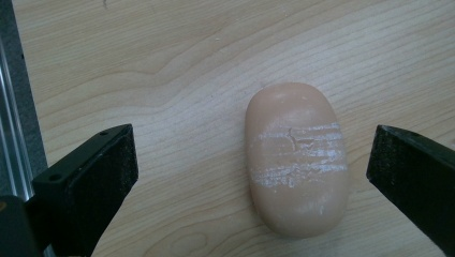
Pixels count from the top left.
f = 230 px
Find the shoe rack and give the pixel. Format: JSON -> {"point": null}
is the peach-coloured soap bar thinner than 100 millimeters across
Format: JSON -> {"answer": true}
